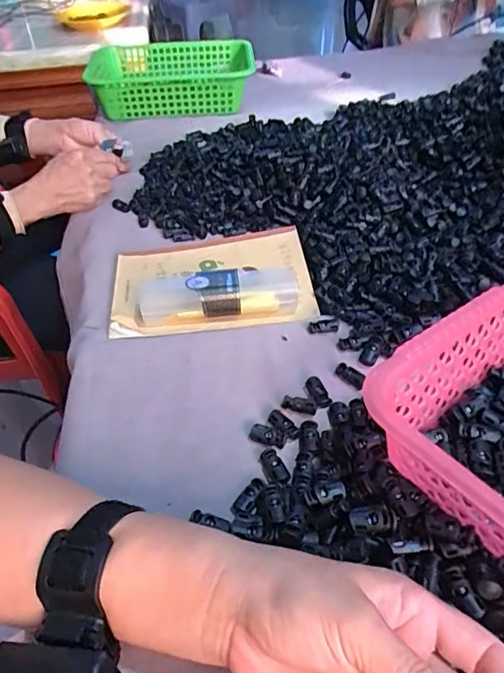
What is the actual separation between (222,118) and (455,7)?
686 millimetres

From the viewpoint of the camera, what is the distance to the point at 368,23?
1332 mm

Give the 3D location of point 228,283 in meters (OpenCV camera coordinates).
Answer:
(-0.023, -0.052, 0.485)

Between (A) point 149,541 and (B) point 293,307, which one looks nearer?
(A) point 149,541

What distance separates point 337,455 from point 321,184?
39.5 centimetres

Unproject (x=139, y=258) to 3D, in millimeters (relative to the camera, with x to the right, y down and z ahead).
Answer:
(-133, -91, 577)

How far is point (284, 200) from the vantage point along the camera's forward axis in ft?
2.10

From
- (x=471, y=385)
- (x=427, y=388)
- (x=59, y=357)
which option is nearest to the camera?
(x=427, y=388)

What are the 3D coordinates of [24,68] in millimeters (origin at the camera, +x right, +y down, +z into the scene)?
(-699, -823, 1498)

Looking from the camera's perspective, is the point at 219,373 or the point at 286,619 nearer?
the point at 286,619

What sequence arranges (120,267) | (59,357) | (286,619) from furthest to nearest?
(59,357), (120,267), (286,619)

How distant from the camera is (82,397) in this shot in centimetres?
41.9

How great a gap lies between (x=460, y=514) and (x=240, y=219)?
0.44 meters

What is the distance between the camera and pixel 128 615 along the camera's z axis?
245 mm

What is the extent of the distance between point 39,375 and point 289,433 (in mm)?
470

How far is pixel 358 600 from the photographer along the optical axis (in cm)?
21.0

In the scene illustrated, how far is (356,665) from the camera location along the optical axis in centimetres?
19.9

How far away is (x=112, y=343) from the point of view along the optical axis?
47.4 cm

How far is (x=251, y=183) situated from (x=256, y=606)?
55.4 centimetres

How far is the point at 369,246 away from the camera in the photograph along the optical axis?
0.55 metres

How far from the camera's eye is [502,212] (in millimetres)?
570

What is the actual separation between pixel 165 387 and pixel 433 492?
0.735 feet

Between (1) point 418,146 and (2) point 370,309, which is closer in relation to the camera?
(2) point 370,309
